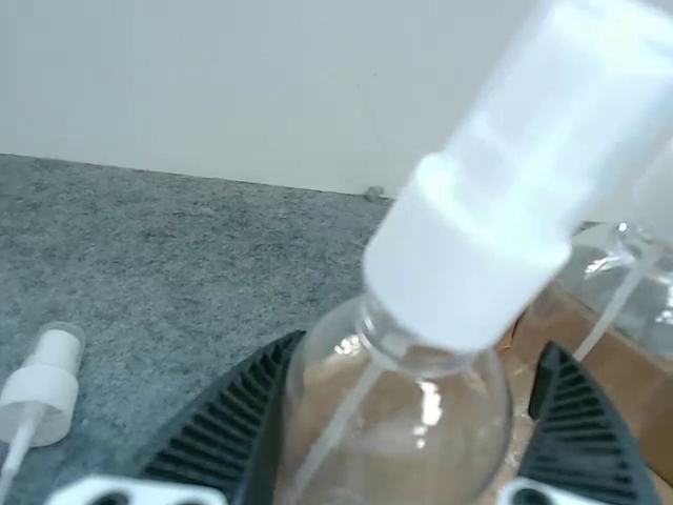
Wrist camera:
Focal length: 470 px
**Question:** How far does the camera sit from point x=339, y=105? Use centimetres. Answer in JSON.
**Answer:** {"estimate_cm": 28.1}

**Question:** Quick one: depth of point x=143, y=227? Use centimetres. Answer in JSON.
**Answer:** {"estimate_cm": 26.3}

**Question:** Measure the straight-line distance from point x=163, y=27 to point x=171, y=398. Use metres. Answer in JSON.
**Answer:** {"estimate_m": 0.201}

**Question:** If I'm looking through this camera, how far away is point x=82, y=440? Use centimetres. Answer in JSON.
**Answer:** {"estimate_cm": 16.2}

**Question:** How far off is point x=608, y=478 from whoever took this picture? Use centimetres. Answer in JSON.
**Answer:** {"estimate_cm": 7.7}

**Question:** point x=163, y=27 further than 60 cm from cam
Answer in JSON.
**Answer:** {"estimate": false}

